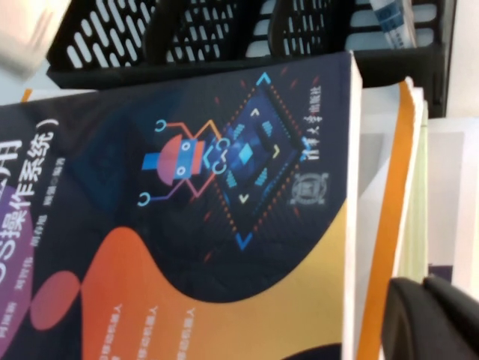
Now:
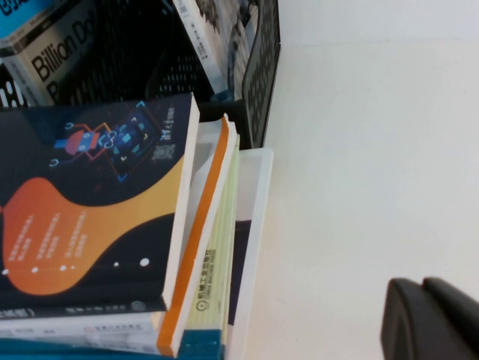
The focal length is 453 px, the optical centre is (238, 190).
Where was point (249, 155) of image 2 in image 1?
[443, 130]
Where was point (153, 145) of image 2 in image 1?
[290, 172]
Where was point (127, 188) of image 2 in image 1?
[254, 268]
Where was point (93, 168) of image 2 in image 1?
[200, 216]
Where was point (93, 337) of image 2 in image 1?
out of view
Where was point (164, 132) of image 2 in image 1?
[306, 143]
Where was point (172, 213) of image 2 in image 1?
[337, 343]
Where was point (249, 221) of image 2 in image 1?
[450, 267]
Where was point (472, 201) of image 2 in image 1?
out of view
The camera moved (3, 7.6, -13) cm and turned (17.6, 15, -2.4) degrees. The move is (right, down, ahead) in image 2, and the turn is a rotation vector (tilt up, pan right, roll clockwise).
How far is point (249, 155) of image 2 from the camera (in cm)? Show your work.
In image 1: (443, 130)
Lens distortion: small
Corrected for the turn = (443, 130) rotated by (-17.6, -15, 2.4) degrees = (312, 276)
Shift in y = 276 - 155 = 121 px
Pixels from centre = 276 - 190 = 86 px
Depth = (focal length × move down - pixels from centre × move ahead) / shift = (453 × 7.6 - 86 × (-13)) / 121 = (3442.8 - (-1118)) / 121 = 4560.8 / 121 = 37.7 cm
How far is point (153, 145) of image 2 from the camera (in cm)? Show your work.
In image 1: (290, 172)
Lens distortion: small
Corrected for the turn = (290, 172) rotated by (-17.6, -15, 2.4) degrees = (167, 315)
Shift in y = 315 - 145 = 170 px
Pixels from centre = 315 - 190 = 125 px
Depth = (focal length × move down - pixels from centre × move ahead) / shift = (453 × 7.6 - 125 × (-13)) / 170 = (3442.8 - (-1625)) / 170 = 5067.8 / 170 = 29.8 cm
